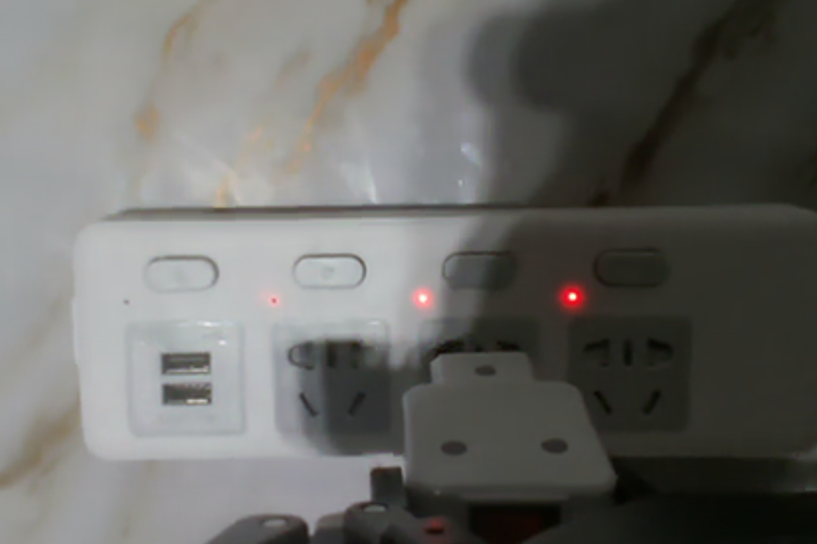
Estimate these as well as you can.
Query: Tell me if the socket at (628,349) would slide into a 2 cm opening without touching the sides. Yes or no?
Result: No.
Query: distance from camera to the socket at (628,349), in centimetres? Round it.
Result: Somewhere near 25 cm.
